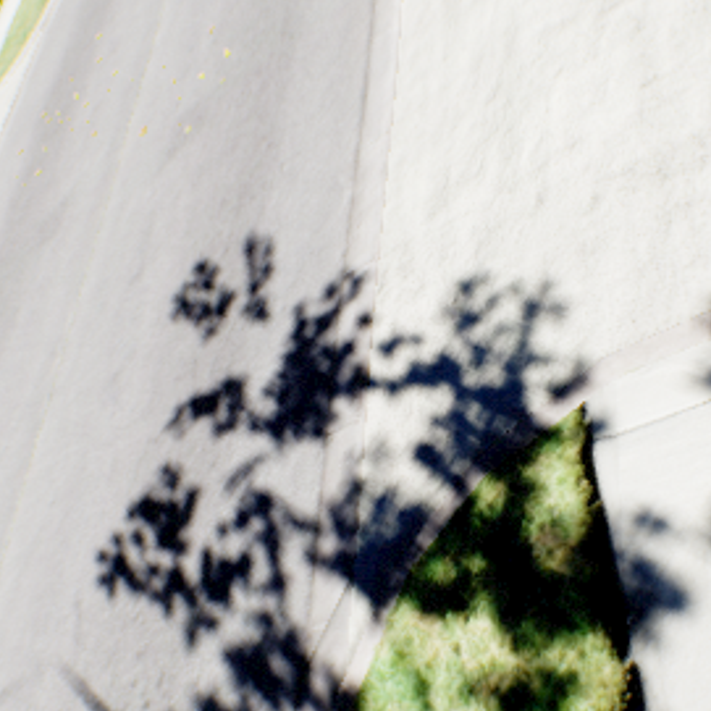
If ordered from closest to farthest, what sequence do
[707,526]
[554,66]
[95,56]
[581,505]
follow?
[707,526], [581,505], [554,66], [95,56]

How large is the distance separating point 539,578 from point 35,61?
1560 centimetres

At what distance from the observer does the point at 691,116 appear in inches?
188

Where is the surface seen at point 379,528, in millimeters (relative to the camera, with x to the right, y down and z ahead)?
(166, 1067, 5092)

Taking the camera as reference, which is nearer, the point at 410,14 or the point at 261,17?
the point at 410,14

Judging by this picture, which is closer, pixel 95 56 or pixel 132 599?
pixel 132 599

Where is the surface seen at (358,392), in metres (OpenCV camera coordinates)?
(0.05, 0.27, 5.81)

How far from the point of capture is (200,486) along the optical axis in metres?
6.66

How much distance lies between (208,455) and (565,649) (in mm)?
3715

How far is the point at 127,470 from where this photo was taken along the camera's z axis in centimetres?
756

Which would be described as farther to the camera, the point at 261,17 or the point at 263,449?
the point at 261,17

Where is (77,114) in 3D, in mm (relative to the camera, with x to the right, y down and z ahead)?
(-3996, -3518, 13340)

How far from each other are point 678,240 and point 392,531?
235cm

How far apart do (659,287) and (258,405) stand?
3331mm

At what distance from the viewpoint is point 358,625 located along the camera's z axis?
191 inches

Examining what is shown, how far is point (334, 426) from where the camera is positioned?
5828 mm

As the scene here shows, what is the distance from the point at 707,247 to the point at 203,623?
410cm

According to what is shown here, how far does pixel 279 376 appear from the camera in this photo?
259 inches

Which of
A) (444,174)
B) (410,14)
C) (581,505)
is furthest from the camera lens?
(410,14)

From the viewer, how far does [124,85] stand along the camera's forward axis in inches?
490

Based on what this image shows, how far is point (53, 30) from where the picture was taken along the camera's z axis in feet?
55.0

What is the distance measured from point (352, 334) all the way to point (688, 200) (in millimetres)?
2563

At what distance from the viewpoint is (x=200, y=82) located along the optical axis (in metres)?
10.5
